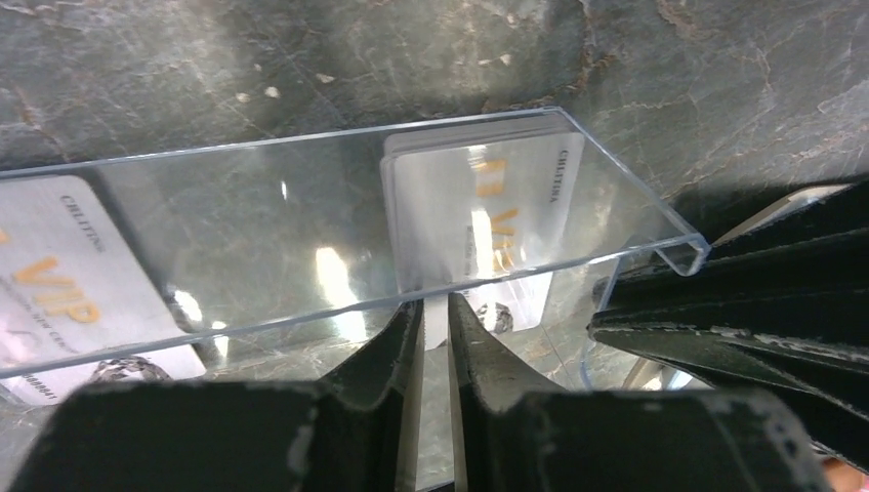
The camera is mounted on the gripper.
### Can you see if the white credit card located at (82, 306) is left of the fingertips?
yep

